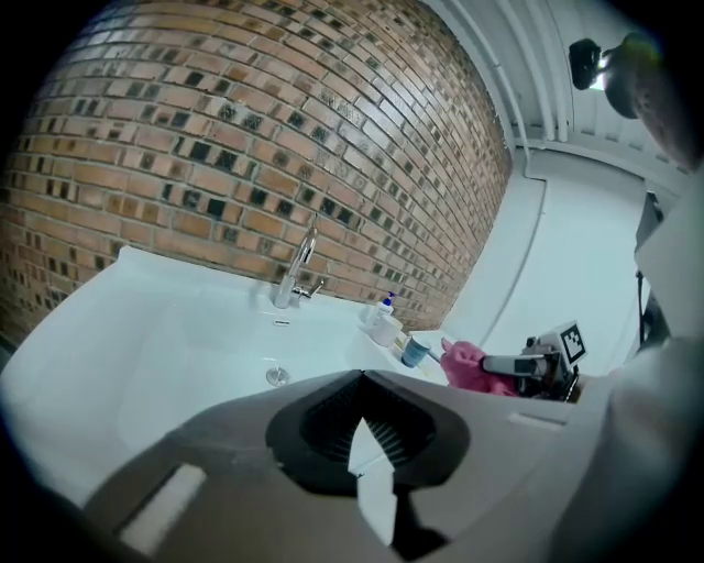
Where along the depth axis is pixel (477,210), counting from the camera? Reply in plain English.
Around 91.3cm.

closest to cam between pixel (480,153) and pixel (363,343)? Reply in plain English.
Pixel (363,343) is the nearer one.

Which is more close to camera, pixel (326,341) or pixel (337,267)? Reply in plain English.
Should be pixel (326,341).

